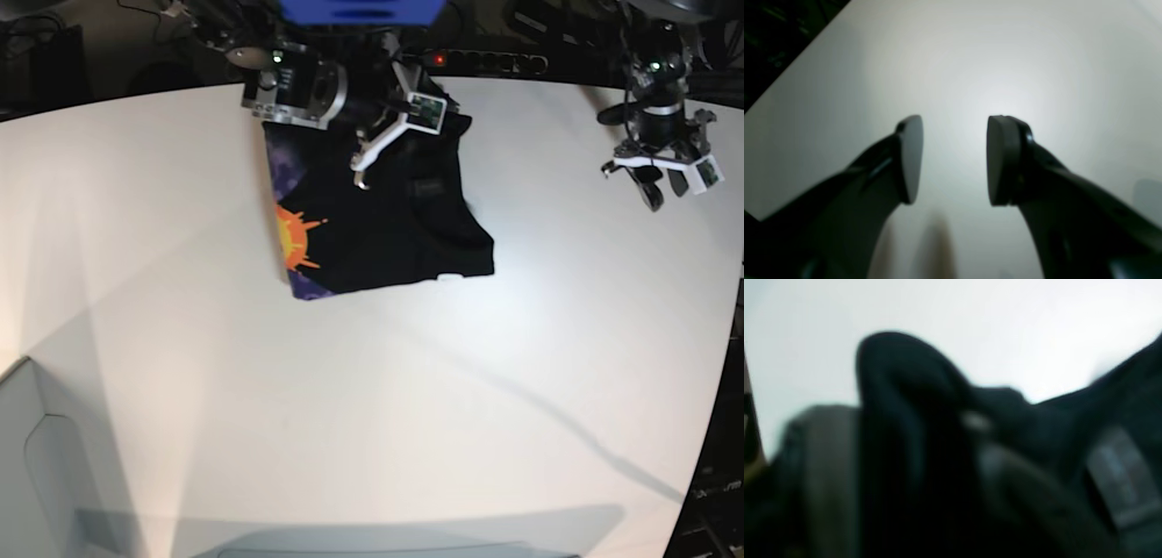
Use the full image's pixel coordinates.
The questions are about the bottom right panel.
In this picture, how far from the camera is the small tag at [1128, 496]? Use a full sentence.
The depth of the small tag at [1128, 496] is 17.0 centimetres.
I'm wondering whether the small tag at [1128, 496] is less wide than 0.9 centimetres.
No
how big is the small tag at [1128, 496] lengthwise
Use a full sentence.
End to end, the small tag at [1128, 496] spans about 4.6 centimetres.
